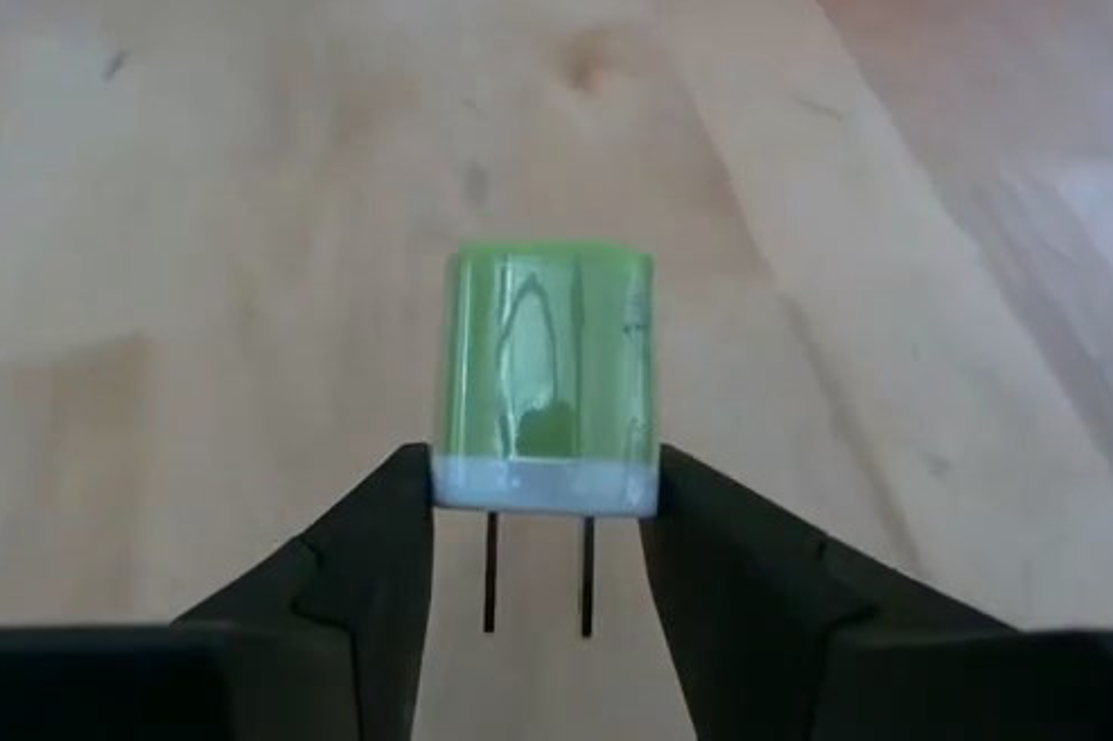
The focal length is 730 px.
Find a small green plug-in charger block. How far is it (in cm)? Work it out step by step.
Pixel: (545, 448)
Edges: (543, 510), (556, 242)
Apparent size = √((556 - 543)² + (510 - 242)²) = 268 px
Physical size ≈ 3.4 cm
Distance from the camera = focal length · physical size / apparent size = 730 · 3.4 / 268 = 9.3 cm
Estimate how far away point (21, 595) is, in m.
0.134
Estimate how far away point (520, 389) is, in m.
0.089
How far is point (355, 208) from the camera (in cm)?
17.5
